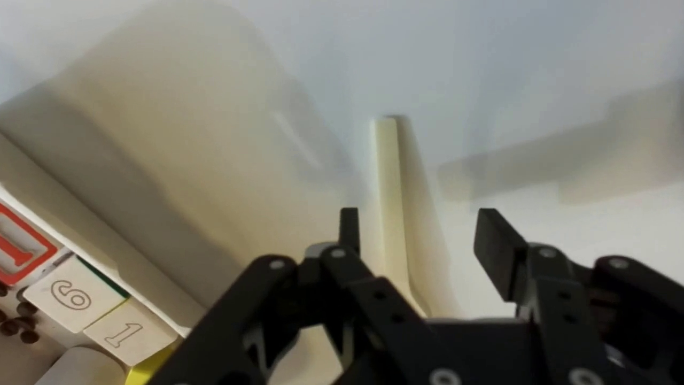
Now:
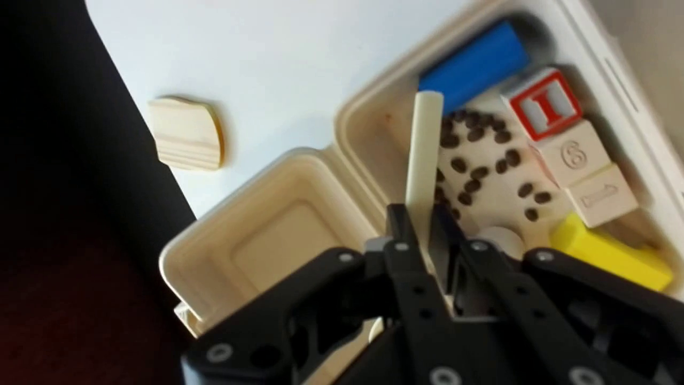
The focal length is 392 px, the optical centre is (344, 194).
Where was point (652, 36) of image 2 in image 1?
[150, 143]
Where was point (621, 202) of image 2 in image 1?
[152, 338]
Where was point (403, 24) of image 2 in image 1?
out of view
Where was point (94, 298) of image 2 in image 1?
out of view
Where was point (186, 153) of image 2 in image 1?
out of view
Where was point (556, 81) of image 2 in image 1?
[4, 215]
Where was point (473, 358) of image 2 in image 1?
on the gripper
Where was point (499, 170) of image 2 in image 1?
hidden
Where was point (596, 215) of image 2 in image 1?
[133, 354]
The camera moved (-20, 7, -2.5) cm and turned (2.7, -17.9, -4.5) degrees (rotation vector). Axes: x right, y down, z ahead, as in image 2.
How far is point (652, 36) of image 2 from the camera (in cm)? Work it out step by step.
Same point in image 1: (150, 143)
Lens distortion: small
Corrected for the turn = (150, 143) rotated by (-2.7, 17.9, 4.5) degrees = (290, 157)
Shift in x = 290 − 652 = -362 px
Pixels from centre = 290 − 344 = -54 px
Depth = (focal length × move right − pixels from centre × move ahead) / shift = (392 × (-20) − (-54) × (-2.5)) / (-362) = (-7840 − 135) / (-362) = -7975 / (-362) = 22.0 cm
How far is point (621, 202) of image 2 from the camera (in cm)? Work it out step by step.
Same point in image 1: (152, 338)
Lens distortion: small
Corrected for the turn = (152, 338) rotated by (-2.7, 17.9, 4.5) degrees = (275, 334)
Shift in x = 275 − 621 = -346 px
Pixels from centre = 275 − 344 = -69 px
Depth = (focal length × move right − pixels from centre × move ahead) / shift = (392 × (-20) − (-69) × (-2.5)) / (-346) = (-7840 − 172.5) / (-346) = -8012.5 / (-346) = 23.2 cm
